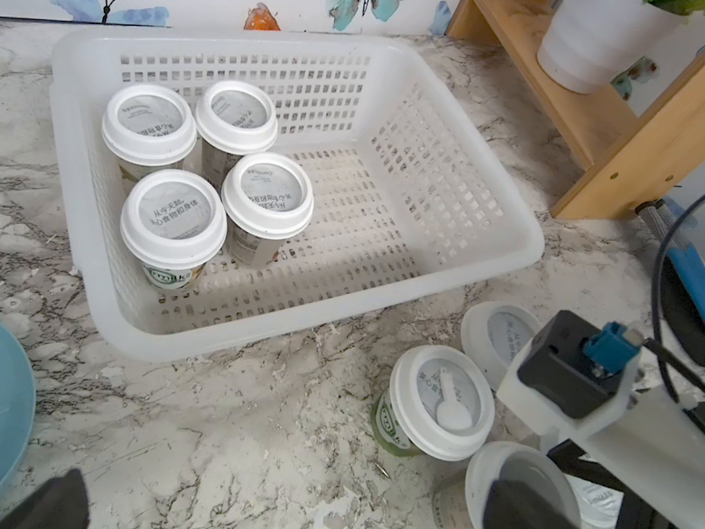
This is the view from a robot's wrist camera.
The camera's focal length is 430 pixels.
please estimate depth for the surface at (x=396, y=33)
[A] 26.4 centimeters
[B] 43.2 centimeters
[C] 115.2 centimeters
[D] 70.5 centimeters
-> D
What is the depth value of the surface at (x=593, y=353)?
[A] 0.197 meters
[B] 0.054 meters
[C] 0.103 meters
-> A
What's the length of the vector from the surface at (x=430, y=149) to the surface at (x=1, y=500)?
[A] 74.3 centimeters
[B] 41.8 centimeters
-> B
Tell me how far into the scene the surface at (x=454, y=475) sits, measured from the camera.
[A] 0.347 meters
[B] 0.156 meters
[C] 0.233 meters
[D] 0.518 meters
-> A
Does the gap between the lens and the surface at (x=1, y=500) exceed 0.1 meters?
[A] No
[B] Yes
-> B
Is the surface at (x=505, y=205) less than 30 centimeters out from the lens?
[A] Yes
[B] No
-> B
